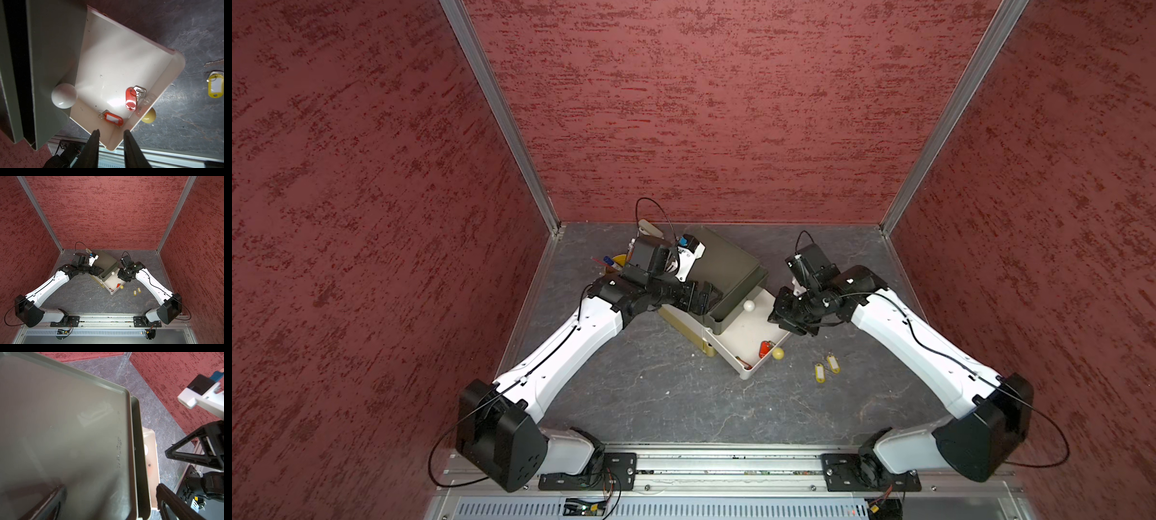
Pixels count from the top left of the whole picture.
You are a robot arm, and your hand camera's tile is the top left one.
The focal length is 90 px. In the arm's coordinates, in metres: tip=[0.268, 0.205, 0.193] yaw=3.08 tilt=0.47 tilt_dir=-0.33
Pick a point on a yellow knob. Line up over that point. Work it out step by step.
Yellow knob: at (149, 116)
Going straight down, the gripper lands at: (135, 92)
Error right in the image ~ 0.031 m
Error up in the image ~ -0.035 m
Image right, in the arm's axes = (cos(yaw), sin(yaw)) = (cos(3.08), sin(3.08)) = (-0.998, 0.062)
Image up, in the arm's axes = (-sin(yaw), cos(yaw)) = (-0.062, -0.998)
Move = error right * image right + error up * image up = 0.031 * (-0.998, 0.062) + (-0.035) * (-0.062, -0.998) = (-0.029, 0.037) m
New position = tip + move = (0.268, 0.205) + (-0.029, 0.037) = (0.239, 0.242) m
Distance to move = sqrt((-0.029)**2 + 0.037**2) = 0.047 m
Lined up before the move (within 0.02 m)? 0.047 >= 0.02, so no
